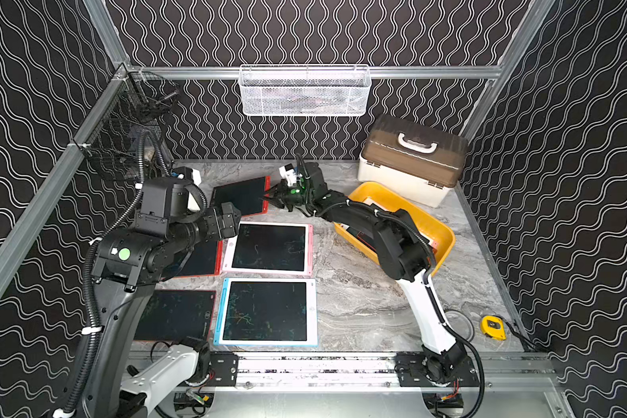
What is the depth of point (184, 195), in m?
0.466
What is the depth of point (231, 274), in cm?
92.6
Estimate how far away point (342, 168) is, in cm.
120.8
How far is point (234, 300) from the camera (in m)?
0.867
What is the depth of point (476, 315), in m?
0.850
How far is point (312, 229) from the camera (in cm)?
101.9
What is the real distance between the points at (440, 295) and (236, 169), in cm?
84.5
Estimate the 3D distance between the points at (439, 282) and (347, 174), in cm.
49.6
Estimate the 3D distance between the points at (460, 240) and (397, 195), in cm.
25.2
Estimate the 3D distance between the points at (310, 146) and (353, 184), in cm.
23.5
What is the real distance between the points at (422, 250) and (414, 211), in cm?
37.7
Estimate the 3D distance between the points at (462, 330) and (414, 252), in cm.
39.5
